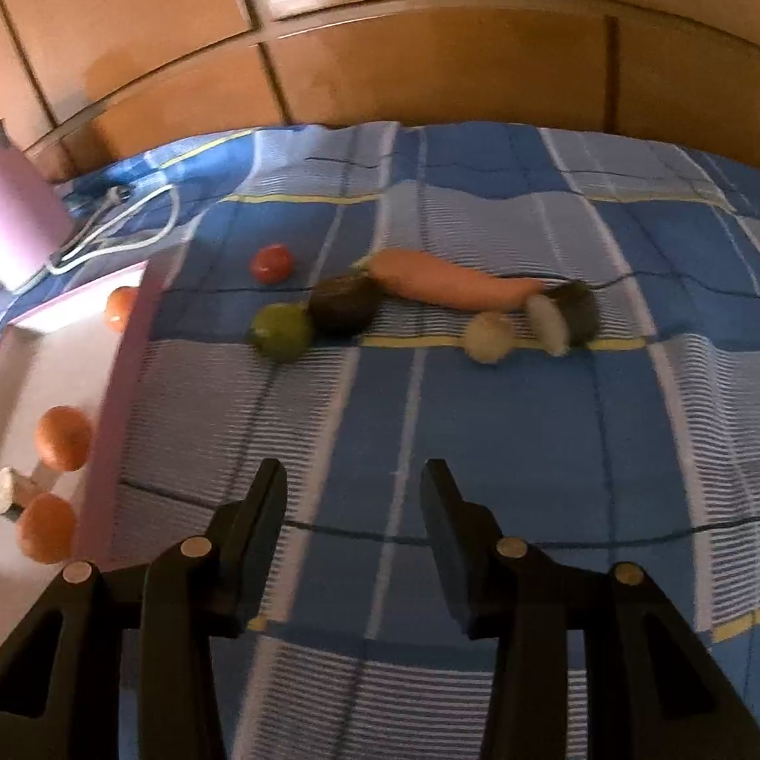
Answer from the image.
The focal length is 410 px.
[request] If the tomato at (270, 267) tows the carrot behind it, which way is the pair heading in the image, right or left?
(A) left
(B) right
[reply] (A) left
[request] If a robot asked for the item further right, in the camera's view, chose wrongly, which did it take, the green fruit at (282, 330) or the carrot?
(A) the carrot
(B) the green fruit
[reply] (B) the green fruit
